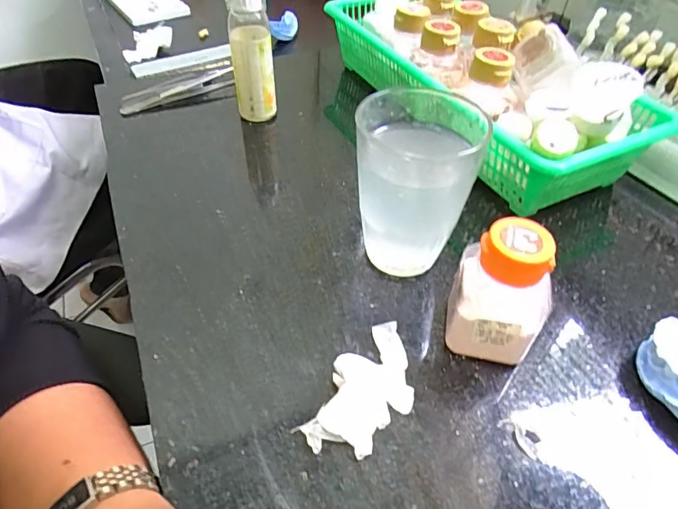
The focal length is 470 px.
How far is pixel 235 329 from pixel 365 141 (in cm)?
12.3

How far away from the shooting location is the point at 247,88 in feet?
1.279

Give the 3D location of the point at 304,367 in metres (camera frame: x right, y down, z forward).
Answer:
(-0.018, 0.059, 0.242)

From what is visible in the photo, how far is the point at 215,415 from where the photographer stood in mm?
224

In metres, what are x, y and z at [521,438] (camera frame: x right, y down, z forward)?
(0.085, 0.086, 0.217)

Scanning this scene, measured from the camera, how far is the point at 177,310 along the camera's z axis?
0.263 meters

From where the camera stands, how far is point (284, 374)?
0.240 meters

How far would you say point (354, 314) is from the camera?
266mm

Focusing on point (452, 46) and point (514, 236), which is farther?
point (452, 46)

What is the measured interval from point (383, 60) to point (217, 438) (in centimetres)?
32.2

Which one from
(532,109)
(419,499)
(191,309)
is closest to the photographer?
(419,499)

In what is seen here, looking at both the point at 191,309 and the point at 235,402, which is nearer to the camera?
the point at 235,402

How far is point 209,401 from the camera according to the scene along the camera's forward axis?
9.00 inches

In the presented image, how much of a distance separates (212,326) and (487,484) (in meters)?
0.158

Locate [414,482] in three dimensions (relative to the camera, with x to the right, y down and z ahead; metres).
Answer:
(0.033, 0.100, 0.204)

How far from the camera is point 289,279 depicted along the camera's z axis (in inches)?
11.12

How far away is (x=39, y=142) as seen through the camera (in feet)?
2.217

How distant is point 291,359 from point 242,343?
29 millimetres

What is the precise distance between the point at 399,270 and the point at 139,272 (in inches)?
6.18

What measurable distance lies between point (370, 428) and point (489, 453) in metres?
0.055

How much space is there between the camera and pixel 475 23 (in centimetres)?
36.9

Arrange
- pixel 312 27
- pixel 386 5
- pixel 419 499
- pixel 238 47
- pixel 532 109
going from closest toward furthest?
pixel 419 499, pixel 532 109, pixel 238 47, pixel 386 5, pixel 312 27

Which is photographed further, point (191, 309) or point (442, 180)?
point (191, 309)
